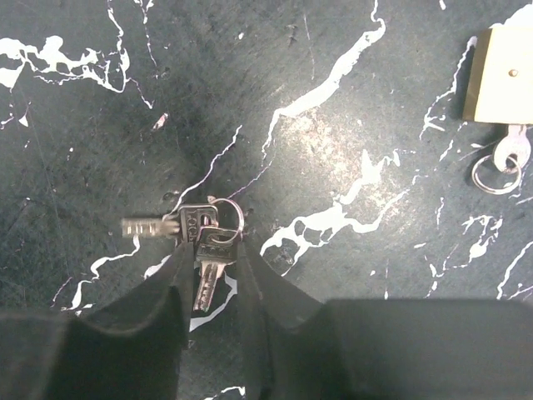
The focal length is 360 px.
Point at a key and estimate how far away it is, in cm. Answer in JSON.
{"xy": [206, 280], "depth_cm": 15.5}
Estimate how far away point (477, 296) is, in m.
0.152
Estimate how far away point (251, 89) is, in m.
0.139
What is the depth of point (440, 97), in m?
0.136
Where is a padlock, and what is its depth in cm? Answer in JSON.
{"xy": [525, 74], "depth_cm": 12.1}
